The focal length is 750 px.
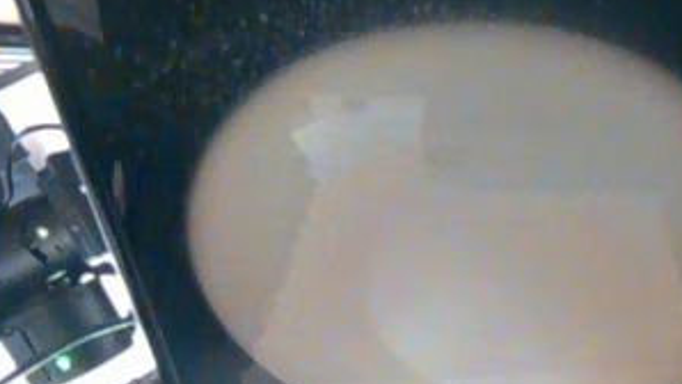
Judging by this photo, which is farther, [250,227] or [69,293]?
[69,293]

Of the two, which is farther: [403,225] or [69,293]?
[69,293]

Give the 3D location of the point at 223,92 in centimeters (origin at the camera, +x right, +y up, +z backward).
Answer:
(-1.0, 0.9, -6.7)

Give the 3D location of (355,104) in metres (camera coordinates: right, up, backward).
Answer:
(0.001, 0.008, -0.065)

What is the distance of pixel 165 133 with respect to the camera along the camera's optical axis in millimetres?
71

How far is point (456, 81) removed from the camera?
0.062 metres

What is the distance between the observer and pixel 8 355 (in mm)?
599

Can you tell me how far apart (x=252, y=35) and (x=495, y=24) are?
0.066ft

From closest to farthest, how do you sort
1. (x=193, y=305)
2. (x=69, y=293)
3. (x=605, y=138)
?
1. (x=605, y=138)
2. (x=193, y=305)
3. (x=69, y=293)

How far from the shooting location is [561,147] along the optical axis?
0.207 feet

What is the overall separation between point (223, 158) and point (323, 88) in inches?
0.50

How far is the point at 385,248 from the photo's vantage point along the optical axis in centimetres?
7.3

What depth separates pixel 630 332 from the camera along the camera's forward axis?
7.4cm

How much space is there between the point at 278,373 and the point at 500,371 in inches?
0.97

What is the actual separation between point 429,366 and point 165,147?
3.5cm

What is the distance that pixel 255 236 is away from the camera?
0.075m

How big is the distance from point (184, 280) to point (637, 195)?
0.046 m

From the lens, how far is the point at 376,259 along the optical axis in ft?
0.241

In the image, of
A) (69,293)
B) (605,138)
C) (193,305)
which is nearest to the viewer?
(605,138)

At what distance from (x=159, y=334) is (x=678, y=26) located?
63 millimetres

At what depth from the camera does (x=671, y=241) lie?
67 mm

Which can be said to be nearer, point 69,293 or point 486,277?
point 486,277

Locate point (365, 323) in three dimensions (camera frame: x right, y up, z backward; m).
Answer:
(0.003, -0.014, -0.078)
